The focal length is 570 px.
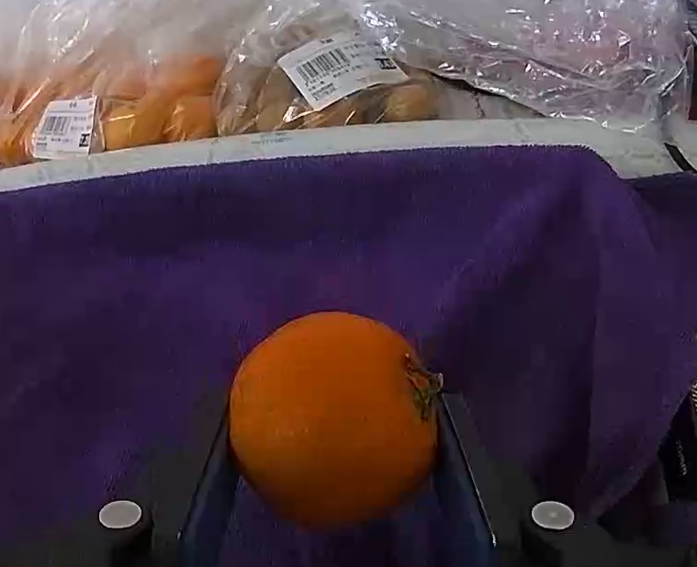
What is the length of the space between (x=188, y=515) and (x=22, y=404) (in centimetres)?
13.4

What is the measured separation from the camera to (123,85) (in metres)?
0.278

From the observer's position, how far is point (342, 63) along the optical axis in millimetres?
248

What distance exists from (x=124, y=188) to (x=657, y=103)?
0.677ft

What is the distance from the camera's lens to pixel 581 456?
12.9 centimetres

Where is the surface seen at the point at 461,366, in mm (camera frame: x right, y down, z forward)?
(32, 23, 157)

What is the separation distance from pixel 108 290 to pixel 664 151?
0.222 metres

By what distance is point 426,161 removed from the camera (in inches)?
7.48

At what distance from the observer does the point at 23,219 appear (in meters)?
0.217

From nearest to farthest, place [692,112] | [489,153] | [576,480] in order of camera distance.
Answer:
1. [576,480]
2. [489,153]
3. [692,112]

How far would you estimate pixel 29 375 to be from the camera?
0.183 m

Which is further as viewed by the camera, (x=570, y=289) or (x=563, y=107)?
(x=563, y=107)

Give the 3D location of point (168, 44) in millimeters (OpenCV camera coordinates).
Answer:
(-102, -135, 290)

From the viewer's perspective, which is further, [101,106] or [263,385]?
[101,106]

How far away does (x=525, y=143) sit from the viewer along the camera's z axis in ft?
0.622

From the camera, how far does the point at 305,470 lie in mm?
94

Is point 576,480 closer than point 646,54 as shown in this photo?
Yes

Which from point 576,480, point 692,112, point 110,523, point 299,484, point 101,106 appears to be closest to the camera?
point 110,523

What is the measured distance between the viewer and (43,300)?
209 mm

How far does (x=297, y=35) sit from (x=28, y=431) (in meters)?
0.206

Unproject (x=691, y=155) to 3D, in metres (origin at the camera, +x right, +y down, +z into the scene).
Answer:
(0.135, -0.049, 0.189)

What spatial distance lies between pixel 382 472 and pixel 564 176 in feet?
0.404

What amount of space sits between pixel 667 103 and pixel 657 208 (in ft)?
0.130
